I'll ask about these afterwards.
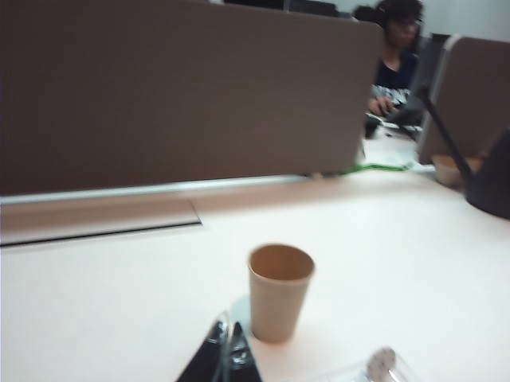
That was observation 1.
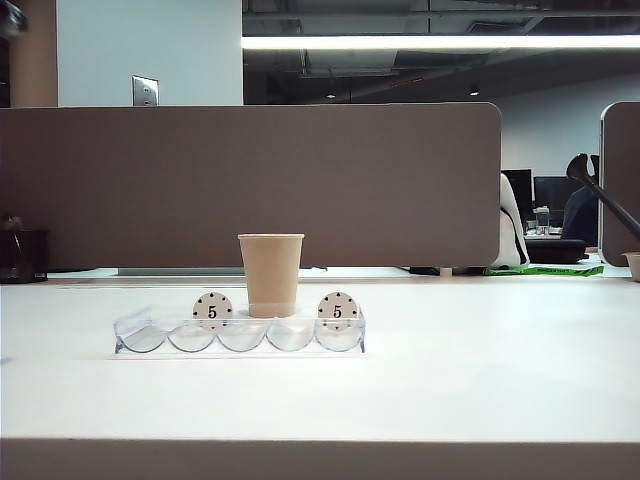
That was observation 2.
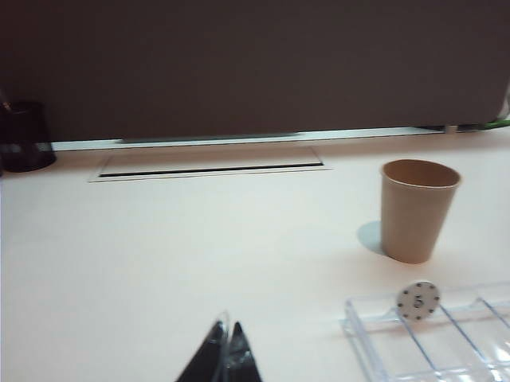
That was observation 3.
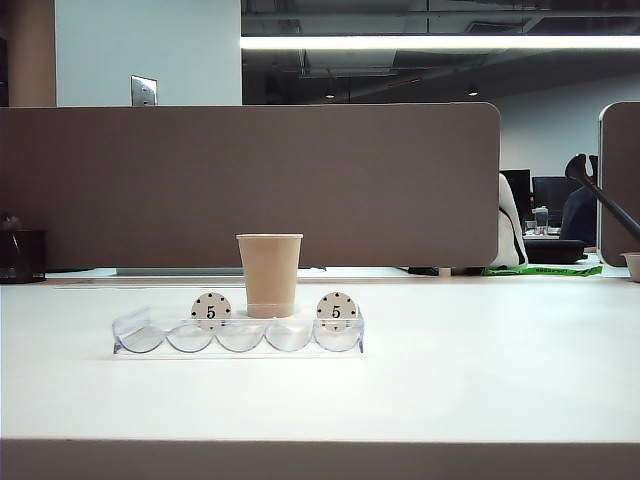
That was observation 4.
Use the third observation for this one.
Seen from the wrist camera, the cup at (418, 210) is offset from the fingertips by 152 mm to the right.
